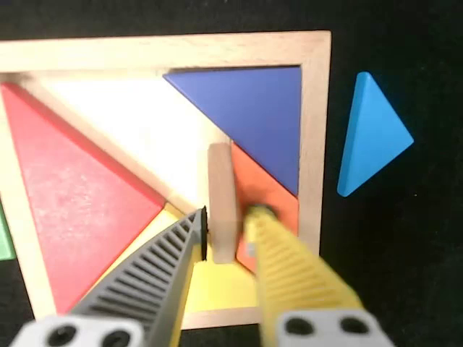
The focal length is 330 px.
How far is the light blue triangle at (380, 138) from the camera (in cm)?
11.5
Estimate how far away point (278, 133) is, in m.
0.115
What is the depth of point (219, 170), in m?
0.113
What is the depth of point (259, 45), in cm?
10.7
